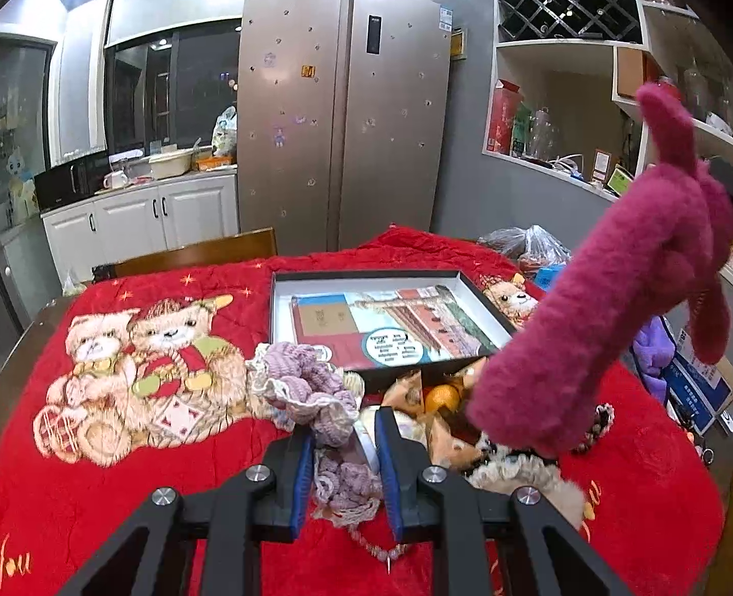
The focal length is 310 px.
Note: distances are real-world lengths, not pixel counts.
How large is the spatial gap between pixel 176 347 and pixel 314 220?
1073 mm

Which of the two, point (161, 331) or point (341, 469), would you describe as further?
point (161, 331)

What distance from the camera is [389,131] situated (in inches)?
47.94

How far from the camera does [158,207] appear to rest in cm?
139.3

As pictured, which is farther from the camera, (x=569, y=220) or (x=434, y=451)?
(x=569, y=220)

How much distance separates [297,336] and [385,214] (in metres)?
1.137

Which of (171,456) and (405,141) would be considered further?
(405,141)

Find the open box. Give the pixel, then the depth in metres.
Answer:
(496, 319), 0.430 metres

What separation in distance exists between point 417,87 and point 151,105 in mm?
1682

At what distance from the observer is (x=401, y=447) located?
0.089 metres

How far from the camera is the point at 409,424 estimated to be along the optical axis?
8.75 inches

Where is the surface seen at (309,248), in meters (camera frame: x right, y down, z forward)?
(-0.260, -0.230, 1.399)

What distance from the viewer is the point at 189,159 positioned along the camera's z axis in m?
1.496

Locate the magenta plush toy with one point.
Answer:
(600, 305)

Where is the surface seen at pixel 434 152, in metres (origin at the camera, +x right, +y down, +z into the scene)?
(0.323, -0.679, 1.324)

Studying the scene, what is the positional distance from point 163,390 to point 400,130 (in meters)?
1.318

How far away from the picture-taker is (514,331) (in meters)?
0.391

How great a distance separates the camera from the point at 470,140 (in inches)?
47.13

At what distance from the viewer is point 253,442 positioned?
0.824 feet
